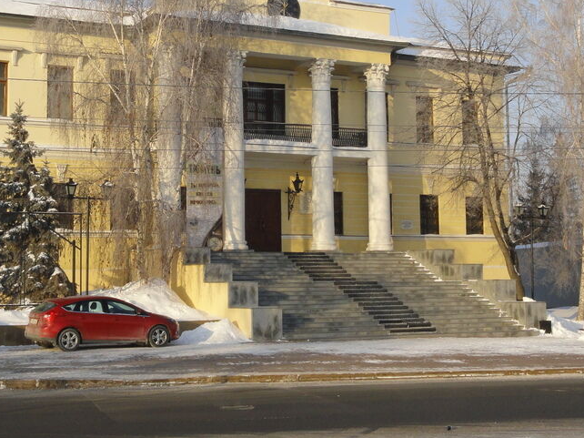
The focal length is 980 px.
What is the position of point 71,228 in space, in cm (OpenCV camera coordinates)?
(-732, 30, 3236)

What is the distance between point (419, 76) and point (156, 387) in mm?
28028

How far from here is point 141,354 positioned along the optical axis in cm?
2373

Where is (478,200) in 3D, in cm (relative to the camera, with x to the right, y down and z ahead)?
(805, -79, 4240)

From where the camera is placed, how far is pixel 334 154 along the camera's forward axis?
38.9 metres

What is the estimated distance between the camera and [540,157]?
134 feet

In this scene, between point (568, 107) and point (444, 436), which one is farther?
point (568, 107)

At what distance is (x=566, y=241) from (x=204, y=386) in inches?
959

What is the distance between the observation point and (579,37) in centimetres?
3619

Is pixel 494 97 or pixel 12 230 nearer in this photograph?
pixel 12 230

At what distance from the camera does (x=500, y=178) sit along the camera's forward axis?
38923 millimetres

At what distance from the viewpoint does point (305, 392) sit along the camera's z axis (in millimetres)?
16887

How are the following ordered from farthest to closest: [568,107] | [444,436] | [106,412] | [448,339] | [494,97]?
[494,97]
[568,107]
[448,339]
[106,412]
[444,436]

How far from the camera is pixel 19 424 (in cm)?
1245

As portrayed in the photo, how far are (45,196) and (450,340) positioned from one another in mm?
13560

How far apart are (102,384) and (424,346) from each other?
35.0ft

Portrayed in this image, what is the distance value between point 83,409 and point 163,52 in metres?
19.4

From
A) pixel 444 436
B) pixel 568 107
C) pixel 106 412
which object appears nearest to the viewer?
pixel 444 436

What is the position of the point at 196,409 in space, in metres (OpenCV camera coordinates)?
(-1.40, 2.77, 14.38)

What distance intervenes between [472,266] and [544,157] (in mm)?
7197

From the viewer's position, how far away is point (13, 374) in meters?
19.2

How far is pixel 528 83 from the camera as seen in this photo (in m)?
37.2

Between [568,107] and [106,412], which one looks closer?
[106,412]
